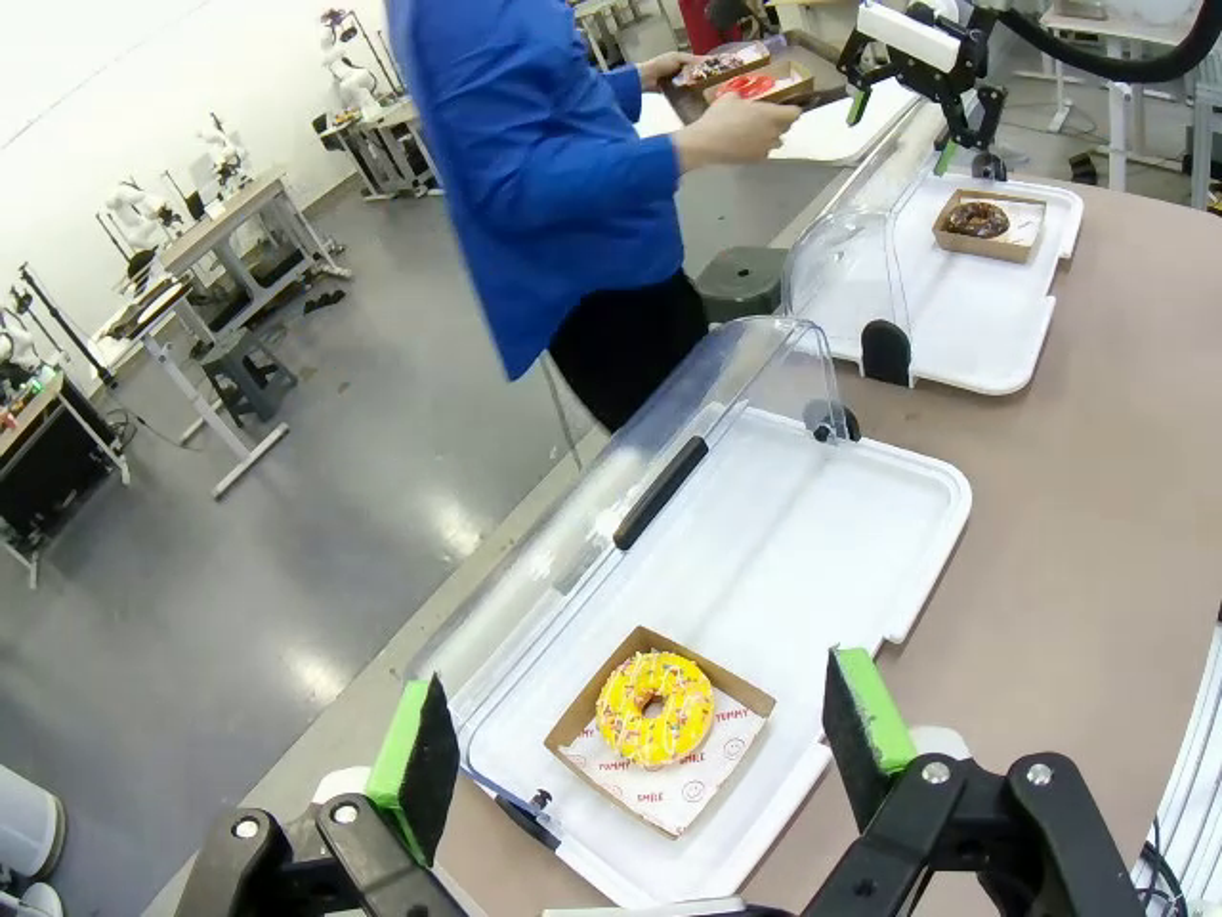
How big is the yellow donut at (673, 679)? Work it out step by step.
True size ~ 9.1 cm
Edge pixels: (615, 749), (697, 666)
Size in the image = sqrt((697 - 615)**2 + (749 - 666)**2) = 117 px
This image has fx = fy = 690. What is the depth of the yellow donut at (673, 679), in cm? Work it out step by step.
Distance from the camera = focal length * true size / size in the image = 690 * 9.1 / 117 = 53.7 cm
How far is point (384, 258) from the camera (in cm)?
416.5
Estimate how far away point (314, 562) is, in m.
2.324
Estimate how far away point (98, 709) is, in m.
2.164
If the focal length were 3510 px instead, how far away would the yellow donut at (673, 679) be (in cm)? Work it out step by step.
Distance from the camera = focal length * true size / size in the image = 3510 * 9.1 / 117 = 273.0 cm
